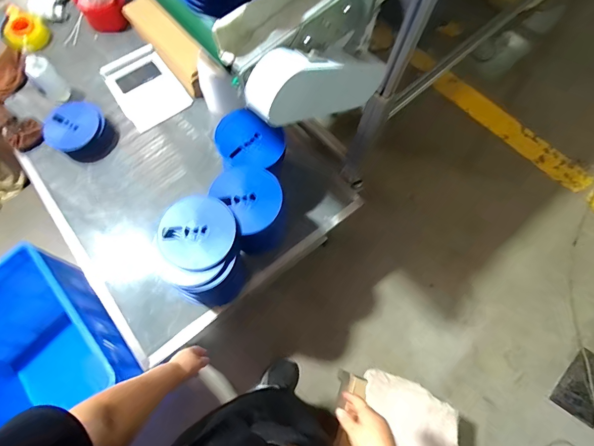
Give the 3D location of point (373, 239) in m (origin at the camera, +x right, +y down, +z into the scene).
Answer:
(0.313, 0.069, 1.420)

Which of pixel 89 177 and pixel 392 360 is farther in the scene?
pixel 392 360

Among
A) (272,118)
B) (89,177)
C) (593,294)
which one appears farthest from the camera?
(593,294)

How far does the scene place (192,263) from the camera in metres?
0.725

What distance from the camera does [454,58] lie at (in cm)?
124.7

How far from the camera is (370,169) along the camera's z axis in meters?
1.509

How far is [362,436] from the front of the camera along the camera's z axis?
0.505 metres

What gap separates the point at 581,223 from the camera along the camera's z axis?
5.129 ft

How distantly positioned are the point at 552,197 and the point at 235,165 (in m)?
1.515

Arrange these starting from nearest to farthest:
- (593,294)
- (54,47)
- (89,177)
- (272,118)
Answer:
1. (272,118)
2. (89,177)
3. (54,47)
4. (593,294)

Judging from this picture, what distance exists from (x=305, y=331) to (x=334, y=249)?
1.138ft

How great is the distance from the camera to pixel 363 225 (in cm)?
141.7

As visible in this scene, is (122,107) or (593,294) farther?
(593,294)

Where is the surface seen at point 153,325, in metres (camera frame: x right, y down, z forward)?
(-0.403, 0.288, 0.909)

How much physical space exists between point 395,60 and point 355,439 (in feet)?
2.761

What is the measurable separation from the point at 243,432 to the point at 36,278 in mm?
1140

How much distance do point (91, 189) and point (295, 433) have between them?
0.938 meters

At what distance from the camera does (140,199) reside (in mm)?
1033

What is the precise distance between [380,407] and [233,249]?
2.167 feet

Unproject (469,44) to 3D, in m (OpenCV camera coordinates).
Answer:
(0.623, -0.646, 1.266)

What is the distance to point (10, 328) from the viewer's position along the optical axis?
1.150 meters

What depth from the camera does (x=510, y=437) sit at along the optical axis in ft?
4.235

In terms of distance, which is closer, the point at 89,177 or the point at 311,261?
the point at 89,177
